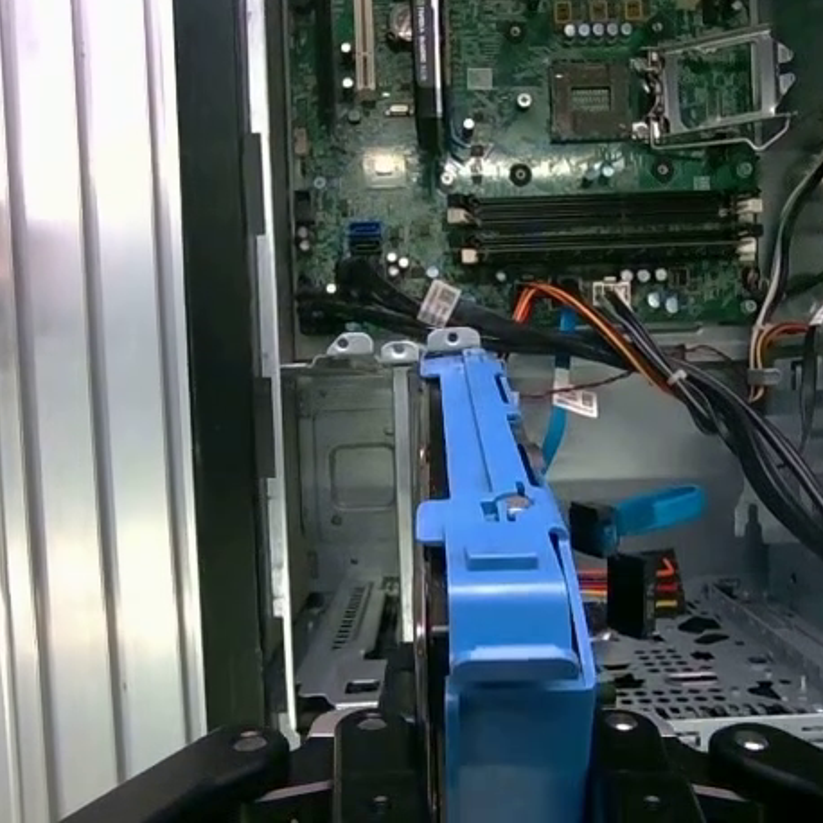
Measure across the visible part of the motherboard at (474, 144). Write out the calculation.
Physical size ≈ 23.3 cm
Edge pixels: (292, 147), (747, 141)
Size in pixels = √((747 - 292)² + (147 - 141)²) = 455 px
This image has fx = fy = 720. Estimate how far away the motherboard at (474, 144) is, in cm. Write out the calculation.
Depth = focal length · physical size / size in pixels = 720 · 23.3 / 455 = 36.9 cm
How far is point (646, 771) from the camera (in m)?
0.10
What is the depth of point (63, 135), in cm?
39.2
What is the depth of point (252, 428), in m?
0.22
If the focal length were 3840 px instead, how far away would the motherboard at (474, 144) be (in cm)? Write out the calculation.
Depth = focal length · physical size / size in pixels = 3840 · 23.3 / 455 = 196.6 cm
